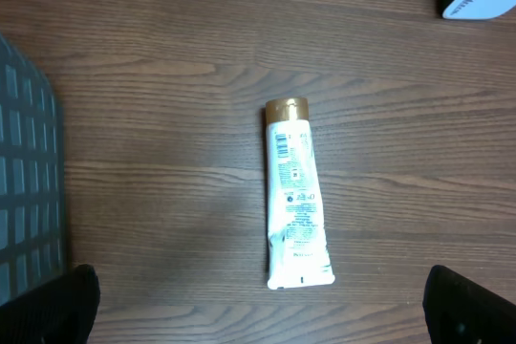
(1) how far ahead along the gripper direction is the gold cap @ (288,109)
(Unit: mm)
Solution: 256 mm
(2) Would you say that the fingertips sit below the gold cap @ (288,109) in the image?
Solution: yes
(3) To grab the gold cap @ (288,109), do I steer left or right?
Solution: right
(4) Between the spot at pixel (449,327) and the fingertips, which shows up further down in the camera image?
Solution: the spot at pixel (449,327)
